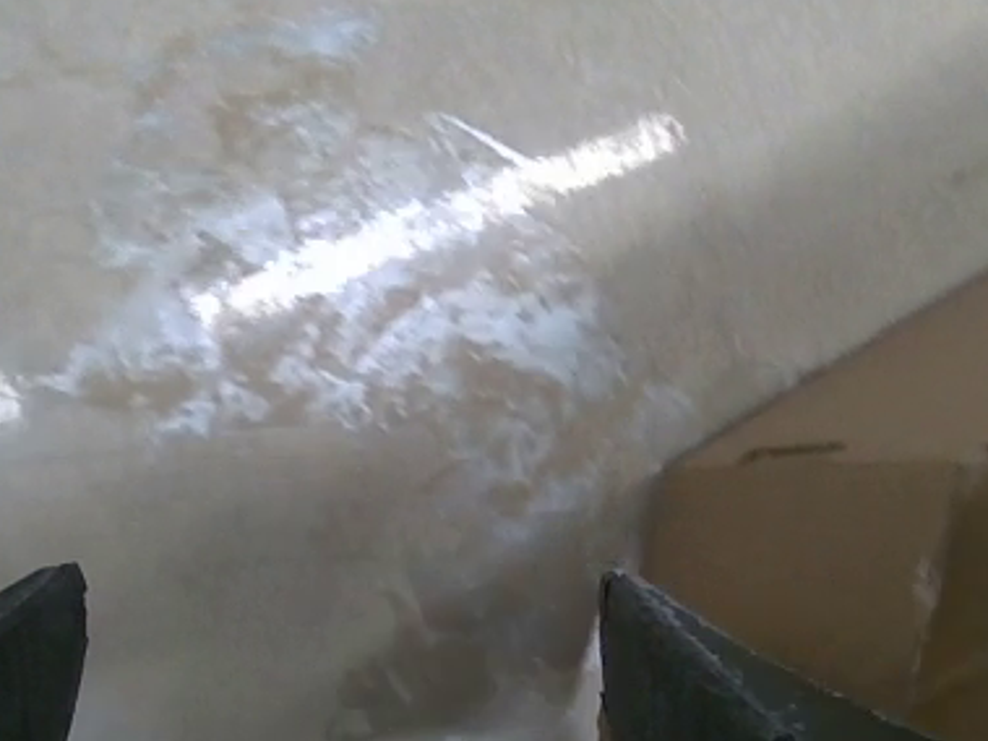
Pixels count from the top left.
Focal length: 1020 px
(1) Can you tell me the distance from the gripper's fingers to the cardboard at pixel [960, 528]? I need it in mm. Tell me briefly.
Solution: The gap is 81 mm.
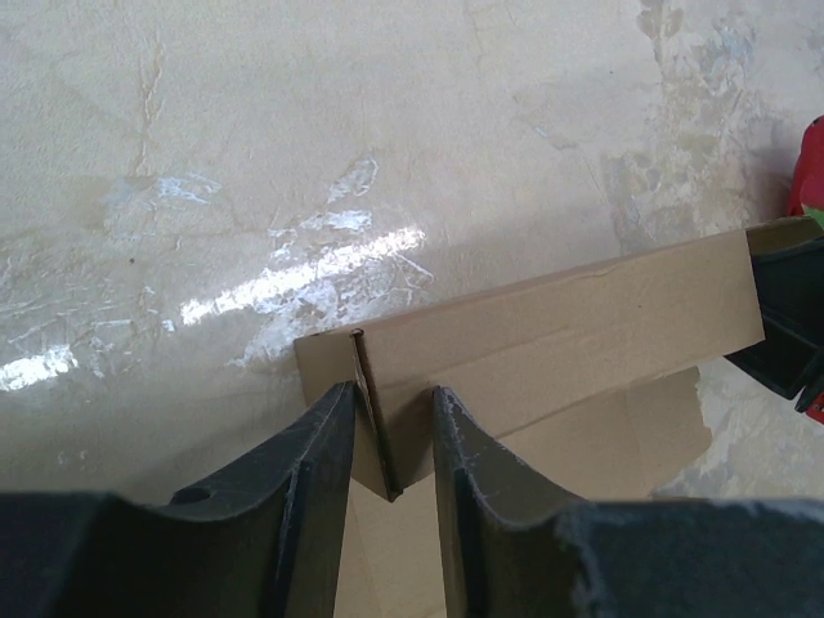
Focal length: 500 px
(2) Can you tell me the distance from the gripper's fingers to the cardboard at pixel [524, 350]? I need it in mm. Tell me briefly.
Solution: The gap is 47 mm.
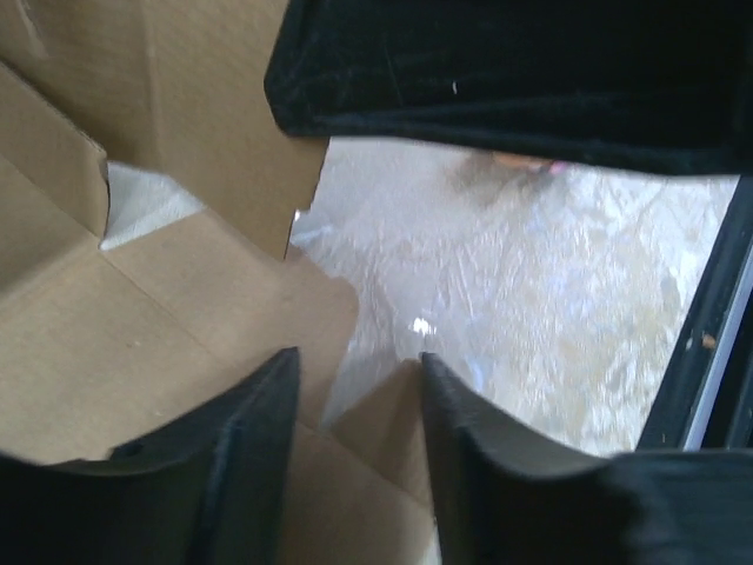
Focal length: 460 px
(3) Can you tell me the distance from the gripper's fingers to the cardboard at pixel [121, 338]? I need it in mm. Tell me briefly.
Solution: The gap is 73 mm.
